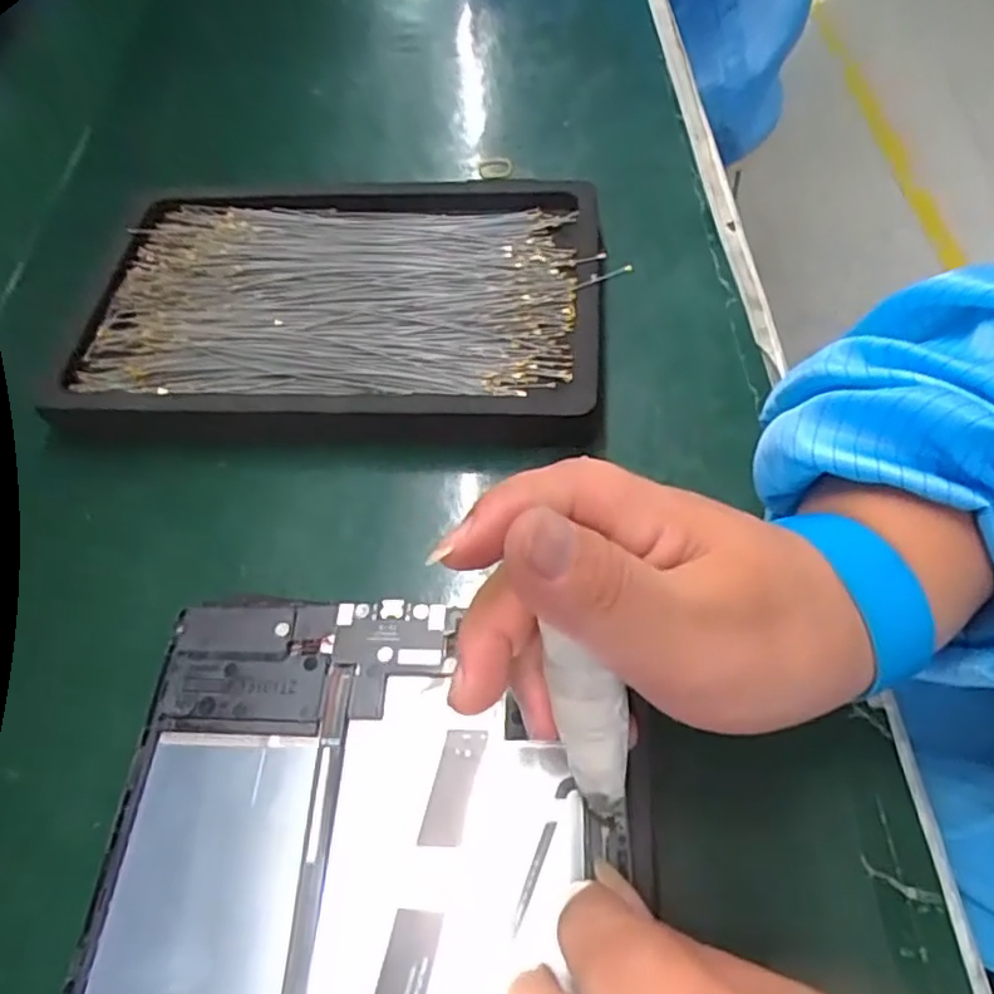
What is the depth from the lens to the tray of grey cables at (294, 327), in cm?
35.3
